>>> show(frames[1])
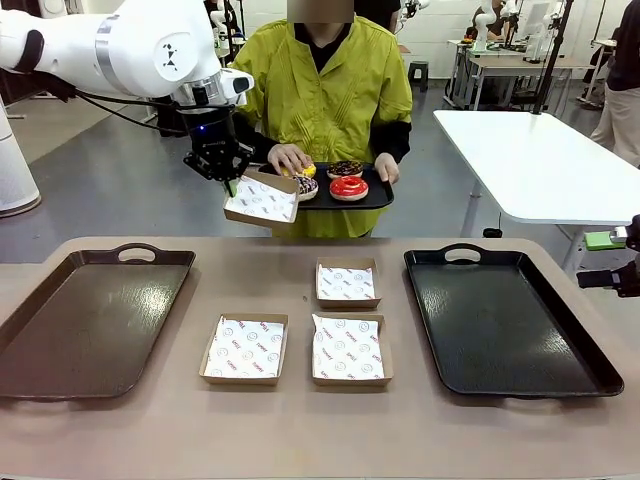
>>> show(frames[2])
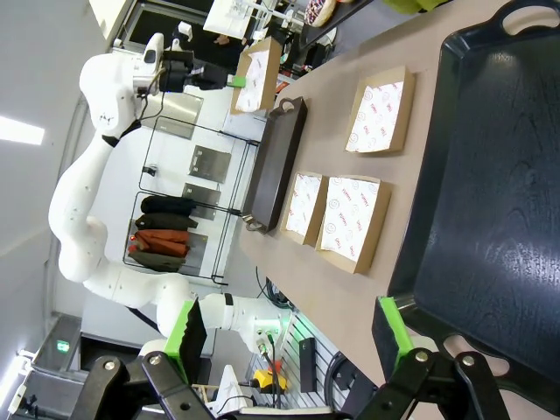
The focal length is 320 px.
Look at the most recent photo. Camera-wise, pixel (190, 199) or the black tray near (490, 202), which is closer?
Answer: black tray near (490, 202)
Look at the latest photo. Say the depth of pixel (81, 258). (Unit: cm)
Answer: 66.2
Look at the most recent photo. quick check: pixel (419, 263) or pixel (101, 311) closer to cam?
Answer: pixel (419, 263)
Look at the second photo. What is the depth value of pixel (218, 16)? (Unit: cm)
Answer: 261.3
